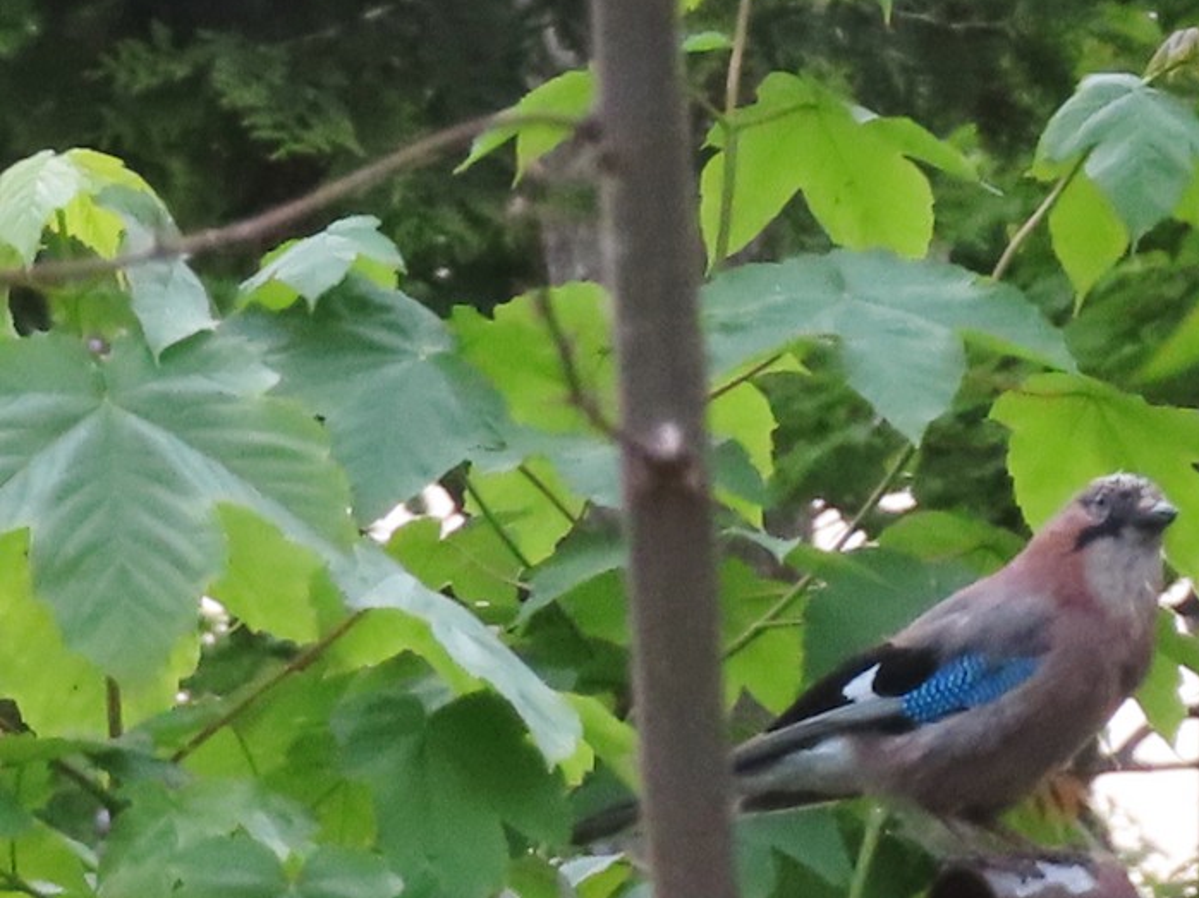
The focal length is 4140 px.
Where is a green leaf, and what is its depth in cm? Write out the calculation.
Position in the image: (876, 325)
Opposite edges: (703, 304), (1071, 354)
Span in the image = √((1071 - 703)² + (354 - 304)²) = 371 px
Actual span ≈ 19.8 cm
Distance from the camera = focal length × actual span / span in the image = 4140 × 19.8 / 371 = 220.9 cm
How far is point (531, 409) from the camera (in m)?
2.108
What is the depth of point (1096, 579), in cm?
330.2
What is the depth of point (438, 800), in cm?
203.0
